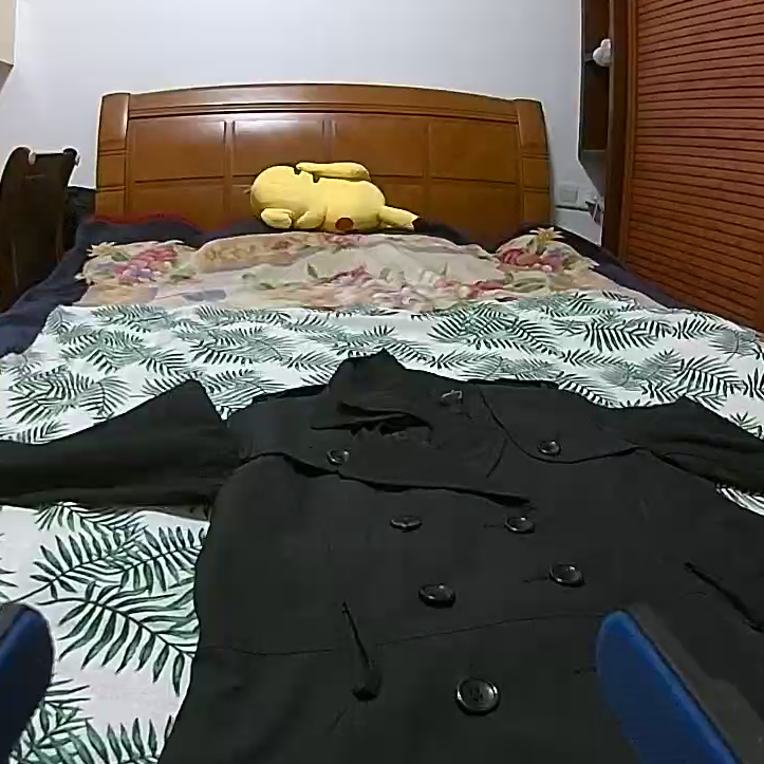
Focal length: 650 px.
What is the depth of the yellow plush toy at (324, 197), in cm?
190.3
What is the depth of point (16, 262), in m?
1.32
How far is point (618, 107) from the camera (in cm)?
160.8
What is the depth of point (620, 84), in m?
1.58
